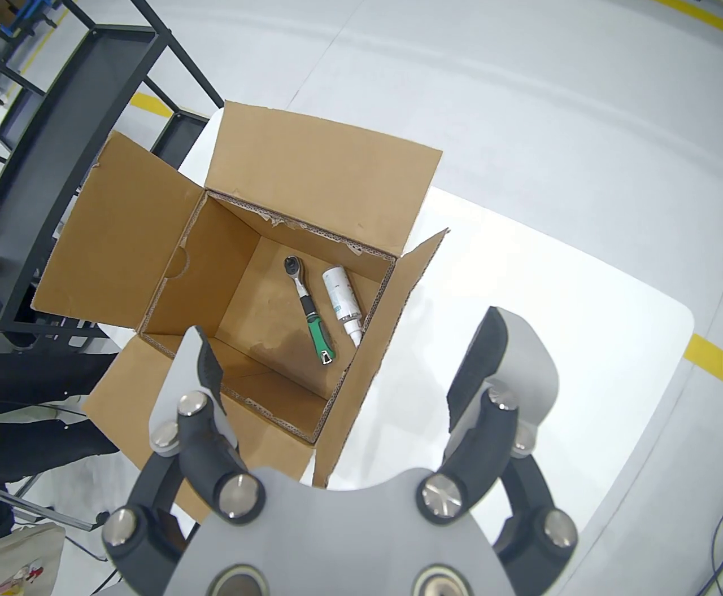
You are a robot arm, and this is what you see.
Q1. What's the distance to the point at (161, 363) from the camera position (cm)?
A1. Roughly 34.4 centimeters.

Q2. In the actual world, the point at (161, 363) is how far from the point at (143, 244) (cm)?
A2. Roughly 15.5 centimeters.

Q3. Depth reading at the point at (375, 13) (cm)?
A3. Roughly 136.0 centimeters.

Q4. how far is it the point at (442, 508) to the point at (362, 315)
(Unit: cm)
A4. Roughly 40.5 centimeters.

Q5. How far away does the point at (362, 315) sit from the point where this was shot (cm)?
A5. Roughly 46.0 centimeters.

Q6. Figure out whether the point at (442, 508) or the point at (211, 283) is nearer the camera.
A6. The point at (442, 508).

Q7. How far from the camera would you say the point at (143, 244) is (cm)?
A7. Roughly 34.5 centimeters.

